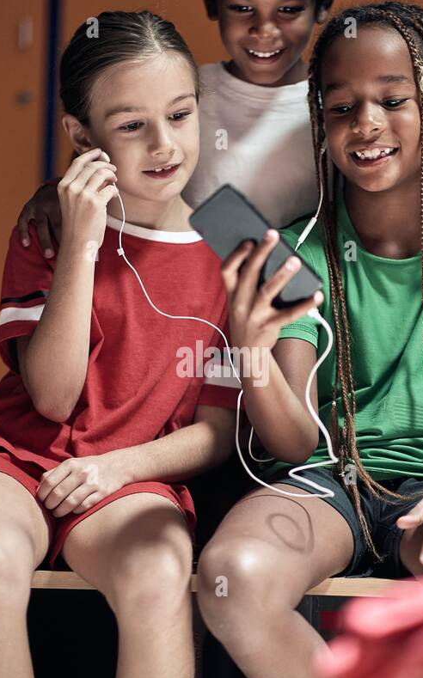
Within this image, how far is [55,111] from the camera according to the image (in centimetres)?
247

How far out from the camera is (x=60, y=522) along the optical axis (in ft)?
4.25

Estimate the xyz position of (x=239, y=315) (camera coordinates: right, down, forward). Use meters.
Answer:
(0.03, -0.02, 1.17)

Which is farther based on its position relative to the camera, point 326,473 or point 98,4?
point 98,4

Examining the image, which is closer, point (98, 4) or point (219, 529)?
point (219, 529)

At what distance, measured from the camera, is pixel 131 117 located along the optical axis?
4.65 ft

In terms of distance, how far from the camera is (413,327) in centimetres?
143

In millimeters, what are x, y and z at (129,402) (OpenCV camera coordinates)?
(-98, 76, 1396)

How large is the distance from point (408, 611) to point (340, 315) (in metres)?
0.99

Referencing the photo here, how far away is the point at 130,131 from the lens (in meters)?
1.43

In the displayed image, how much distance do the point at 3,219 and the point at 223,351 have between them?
115 centimetres

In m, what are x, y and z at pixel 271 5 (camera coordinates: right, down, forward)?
(0.08, -0.45, 1.60)

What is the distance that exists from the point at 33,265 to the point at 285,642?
1.92 feet

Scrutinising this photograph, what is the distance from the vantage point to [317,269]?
1.45 m

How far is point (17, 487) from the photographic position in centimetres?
127

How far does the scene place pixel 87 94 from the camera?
1448 mm

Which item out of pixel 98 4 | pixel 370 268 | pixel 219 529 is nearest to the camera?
pixel 219 529

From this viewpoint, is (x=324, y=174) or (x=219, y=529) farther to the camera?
(x=324, y=174)

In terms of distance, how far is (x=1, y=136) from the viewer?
248cm

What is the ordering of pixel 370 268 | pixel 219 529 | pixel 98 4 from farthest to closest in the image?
pixel 98 4, pixel 370 268, pixel 219 529

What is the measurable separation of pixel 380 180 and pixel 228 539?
1.62 feet

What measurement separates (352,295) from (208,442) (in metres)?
0.26

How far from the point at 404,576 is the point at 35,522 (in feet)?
1.34
